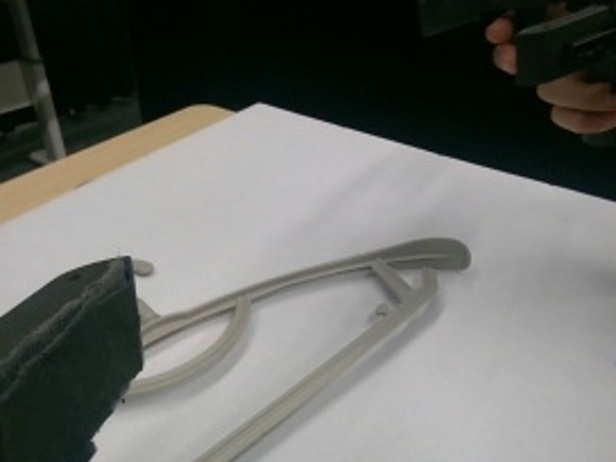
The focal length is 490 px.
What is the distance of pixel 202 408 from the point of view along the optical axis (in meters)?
0.277

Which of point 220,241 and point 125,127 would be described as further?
point 125,127

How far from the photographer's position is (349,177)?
504mm

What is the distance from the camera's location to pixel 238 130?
1.915 ft

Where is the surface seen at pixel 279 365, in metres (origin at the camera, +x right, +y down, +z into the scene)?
(-0.017, 0.084, 0.304)

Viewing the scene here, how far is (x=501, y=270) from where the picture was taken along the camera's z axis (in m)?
0.388

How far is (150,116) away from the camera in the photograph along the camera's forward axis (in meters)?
1.689

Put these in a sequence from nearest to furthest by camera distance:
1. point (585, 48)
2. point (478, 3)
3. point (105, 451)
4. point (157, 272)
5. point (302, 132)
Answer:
point (585, 48) → point (105, 451) → point (478, 3) → point (157, 272) → point (302, 132)

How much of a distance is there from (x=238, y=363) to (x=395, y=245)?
0.162 meters

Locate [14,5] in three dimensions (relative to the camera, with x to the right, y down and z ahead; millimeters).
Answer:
(-879, -676, 1534)

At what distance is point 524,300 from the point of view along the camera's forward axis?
36.0cm

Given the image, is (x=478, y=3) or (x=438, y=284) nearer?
(x=478, y=3)

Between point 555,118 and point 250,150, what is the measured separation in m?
0.318

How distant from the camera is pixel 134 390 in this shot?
10.81 inches

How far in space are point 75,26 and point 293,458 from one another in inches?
92.87

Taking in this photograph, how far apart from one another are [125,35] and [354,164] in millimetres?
2197

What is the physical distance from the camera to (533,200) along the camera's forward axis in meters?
0.484

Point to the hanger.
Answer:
(320, 275)
